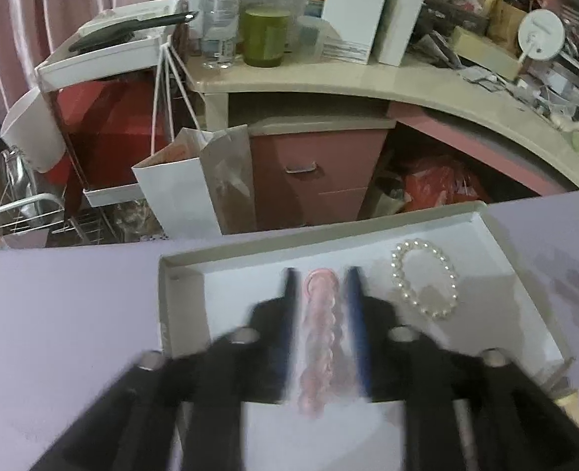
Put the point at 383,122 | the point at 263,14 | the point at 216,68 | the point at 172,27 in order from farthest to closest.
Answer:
the point at 383,122 → the point at 216,68 → the point at 263,14 → the point at 172,27

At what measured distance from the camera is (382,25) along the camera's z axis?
0.495 metres

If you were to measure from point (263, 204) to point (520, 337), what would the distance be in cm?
56.5

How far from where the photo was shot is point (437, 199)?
842mm

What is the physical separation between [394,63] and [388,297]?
0.539 m

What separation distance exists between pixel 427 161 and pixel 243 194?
61.4cm

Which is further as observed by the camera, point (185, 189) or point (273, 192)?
point (273, 192)

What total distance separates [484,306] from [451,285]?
3.9 centimetres

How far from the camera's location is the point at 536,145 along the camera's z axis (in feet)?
1.470

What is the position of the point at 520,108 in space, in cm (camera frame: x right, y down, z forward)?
(57.2, -30.5, 54.8)

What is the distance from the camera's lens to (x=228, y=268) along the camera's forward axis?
0.726ft

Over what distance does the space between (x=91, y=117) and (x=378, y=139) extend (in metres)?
0.574

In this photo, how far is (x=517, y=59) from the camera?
573mm

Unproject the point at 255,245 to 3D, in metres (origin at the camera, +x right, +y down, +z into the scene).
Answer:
(-0.024, 0.007, 0.220)

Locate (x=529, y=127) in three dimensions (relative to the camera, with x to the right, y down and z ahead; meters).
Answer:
(0.530, -0.229, 0.491)

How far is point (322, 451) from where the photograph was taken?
15.7 centimetres

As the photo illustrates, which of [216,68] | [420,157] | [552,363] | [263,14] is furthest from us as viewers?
[420,157]

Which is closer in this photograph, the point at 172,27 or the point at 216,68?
the point at 172,27

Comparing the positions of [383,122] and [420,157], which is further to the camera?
[420,157]

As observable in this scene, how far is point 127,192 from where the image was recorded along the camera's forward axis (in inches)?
19.35

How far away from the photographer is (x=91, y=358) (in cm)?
17.4

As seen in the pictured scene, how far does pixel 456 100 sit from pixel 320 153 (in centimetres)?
30.4

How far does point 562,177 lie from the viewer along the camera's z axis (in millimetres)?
475
